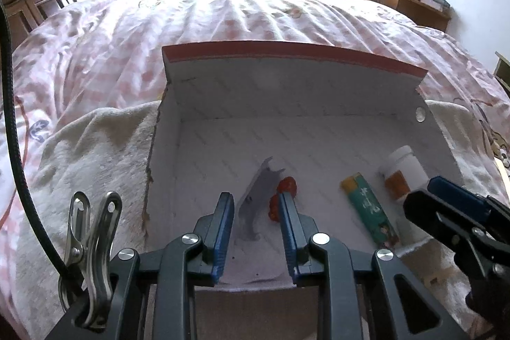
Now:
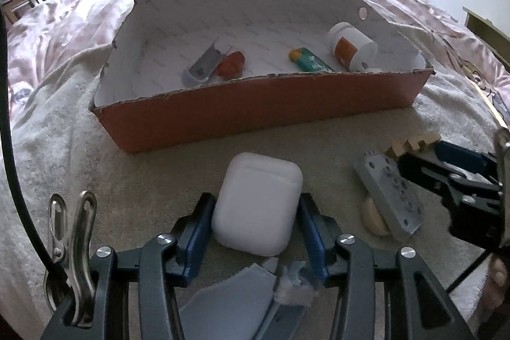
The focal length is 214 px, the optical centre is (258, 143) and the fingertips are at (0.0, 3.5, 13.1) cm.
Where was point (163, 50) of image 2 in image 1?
[203, 144]
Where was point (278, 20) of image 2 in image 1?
[333, 112]
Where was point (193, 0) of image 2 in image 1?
[243, 86]
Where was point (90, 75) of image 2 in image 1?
[115, 150]
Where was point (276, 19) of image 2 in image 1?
[330, 111]
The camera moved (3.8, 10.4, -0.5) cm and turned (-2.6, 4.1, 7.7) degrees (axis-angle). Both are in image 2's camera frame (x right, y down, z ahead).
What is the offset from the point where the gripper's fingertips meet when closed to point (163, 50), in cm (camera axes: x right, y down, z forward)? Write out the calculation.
In image 1: (203, 144)
Lens distortion: too large to triangulate
Depth ≈ 20.4 cm
Right of the camera ≈ -10.5 cm
Down from the camera ≈ -10.3 cm
From the fingertips = (right, down, depth) - fingertips = (-10.5, -10.3, 20.4) - (0.0, 3.5, 13.1) = (-10.5, -13.8, 7.3) cm
Between the fingers? no
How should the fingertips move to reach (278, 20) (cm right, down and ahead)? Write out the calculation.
In image 1: (333, 112)
Lens distortion: too large to triangulate
Depth ≈ 24.7 cm
Right of the camera ≈ 2.7 cm
Down from the camera ≈ -16.2 cm
From the fingertips = (right, down, depth) - fingertips = (2.7, -16.2, 24.7) - (0.0, 3.5, 13.1) = (2.7, -19.7, 11.6) cm
Between the fingers? no
